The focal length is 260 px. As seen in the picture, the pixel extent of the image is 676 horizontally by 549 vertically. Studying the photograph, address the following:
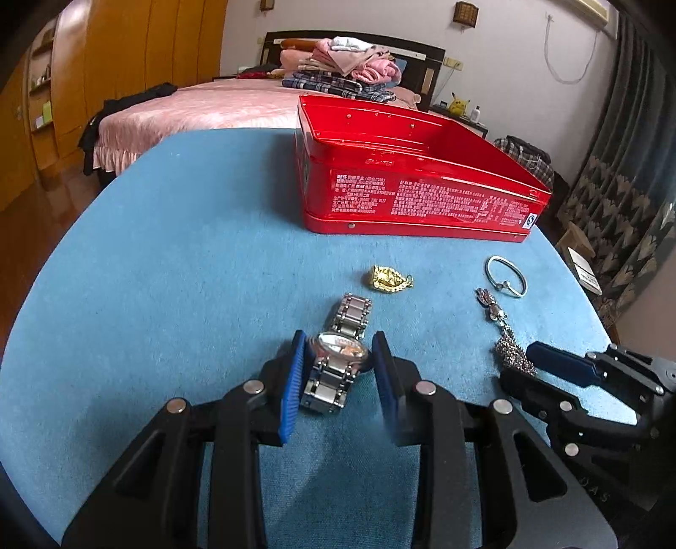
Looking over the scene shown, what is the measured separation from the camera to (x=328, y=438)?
3.74 inches

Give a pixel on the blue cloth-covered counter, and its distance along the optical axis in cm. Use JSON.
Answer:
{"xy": [190, 274], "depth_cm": 14.2}

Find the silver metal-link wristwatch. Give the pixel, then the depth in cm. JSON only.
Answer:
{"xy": [338, 359], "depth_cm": 10.6}

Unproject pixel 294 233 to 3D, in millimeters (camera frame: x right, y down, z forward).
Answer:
(-33, -31, 182)

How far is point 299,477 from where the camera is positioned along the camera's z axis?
0.265 feet

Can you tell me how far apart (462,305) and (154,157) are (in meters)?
0.397

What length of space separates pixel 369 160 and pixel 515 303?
15.3 centimetres

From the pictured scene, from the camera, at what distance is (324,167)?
0.151 meters

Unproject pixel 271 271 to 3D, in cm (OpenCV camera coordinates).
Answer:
(-4.2, -0.3, 15.5)

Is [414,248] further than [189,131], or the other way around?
[189,131]

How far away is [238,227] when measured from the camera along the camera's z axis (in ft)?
0.583

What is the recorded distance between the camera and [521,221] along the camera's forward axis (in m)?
0.213

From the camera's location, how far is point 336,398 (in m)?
0.099

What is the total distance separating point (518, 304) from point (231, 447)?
20.8cm

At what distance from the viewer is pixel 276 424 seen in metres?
0.066

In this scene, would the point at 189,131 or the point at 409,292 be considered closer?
the point at 409,292

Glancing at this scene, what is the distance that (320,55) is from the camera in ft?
3.329

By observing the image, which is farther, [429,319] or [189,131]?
[189,131]

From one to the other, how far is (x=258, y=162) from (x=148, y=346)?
0.227 metres
